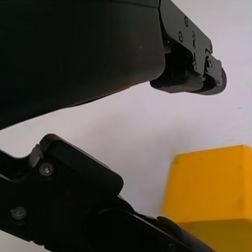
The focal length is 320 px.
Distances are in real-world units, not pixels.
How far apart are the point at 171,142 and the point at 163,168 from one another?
28 mm

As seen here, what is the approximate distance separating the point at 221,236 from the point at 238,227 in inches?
0.46

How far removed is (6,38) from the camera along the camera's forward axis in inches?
2.12

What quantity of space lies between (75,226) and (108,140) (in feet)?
0.723

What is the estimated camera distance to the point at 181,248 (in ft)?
0.303

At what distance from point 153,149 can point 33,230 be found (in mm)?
193

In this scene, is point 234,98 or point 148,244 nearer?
point 148,244

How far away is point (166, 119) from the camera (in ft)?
0.957

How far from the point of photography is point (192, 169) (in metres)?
0.174

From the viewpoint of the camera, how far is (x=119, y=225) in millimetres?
89

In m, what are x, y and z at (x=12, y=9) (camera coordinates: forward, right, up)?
(0.054, -0.019, 0.019)

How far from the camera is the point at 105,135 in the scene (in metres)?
0.315

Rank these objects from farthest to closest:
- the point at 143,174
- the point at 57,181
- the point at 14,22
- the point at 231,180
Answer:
the point at 143,174, the point at 231,180, the point at 57,181, the point at 14,22

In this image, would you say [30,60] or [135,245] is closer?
[30,60]

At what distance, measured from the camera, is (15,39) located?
0.179 ft

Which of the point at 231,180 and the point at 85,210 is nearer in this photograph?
the point at 85,210

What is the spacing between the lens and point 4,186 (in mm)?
79

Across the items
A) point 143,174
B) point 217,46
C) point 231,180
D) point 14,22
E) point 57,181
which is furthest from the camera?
point 217,46

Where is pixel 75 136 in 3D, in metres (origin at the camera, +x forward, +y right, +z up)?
(0.335, -0.051, -0.011)

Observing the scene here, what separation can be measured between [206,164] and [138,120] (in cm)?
14.4

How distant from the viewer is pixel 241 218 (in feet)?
0.456

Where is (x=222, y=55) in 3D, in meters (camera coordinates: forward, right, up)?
(0.327, 0.098, 0.071)

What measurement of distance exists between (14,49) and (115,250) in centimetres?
6.2
